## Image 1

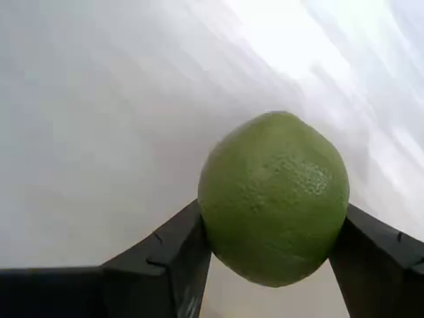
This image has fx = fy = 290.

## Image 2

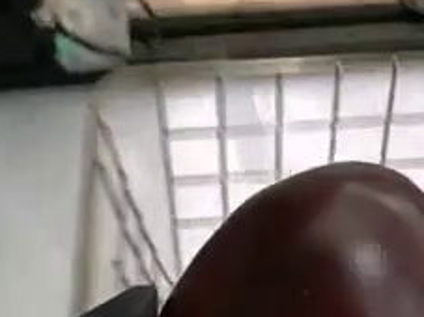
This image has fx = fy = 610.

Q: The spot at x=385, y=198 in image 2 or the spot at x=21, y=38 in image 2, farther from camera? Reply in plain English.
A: Of the spot at x=385, y=198 in image 2 and the spot at x=21, y=38 in image 2, the camera is farther from the spot at x=21, y=38 in image 2.
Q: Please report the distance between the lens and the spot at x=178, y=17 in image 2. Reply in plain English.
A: The scene depth at the spot at x=178, y=17 in image 2 is 566 mm.
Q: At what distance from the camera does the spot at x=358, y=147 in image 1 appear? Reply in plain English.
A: The spot at x=358, y=147 in image 1 lies at roughly 150 mm from the camera.
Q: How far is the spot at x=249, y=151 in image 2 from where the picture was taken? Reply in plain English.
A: The spot at x=249, y=151 in image 2 has a depth from the camera of 450 mm.
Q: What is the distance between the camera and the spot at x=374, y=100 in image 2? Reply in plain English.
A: The camera's distance to the spot at x=374, y=100 in image 2 comes out to 495 mm.
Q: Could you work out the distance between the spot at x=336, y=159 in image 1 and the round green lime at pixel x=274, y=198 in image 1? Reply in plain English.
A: The actual distance between the spot at x=336, y=159 in image 1 and the round green lime at pixel x=274, y=198 in image 1 is close to 23 mm.
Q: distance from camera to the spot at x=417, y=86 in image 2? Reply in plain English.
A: The depth of the spot at x=417, y=86 in image 2 is 504 mm.
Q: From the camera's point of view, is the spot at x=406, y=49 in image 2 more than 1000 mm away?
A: no
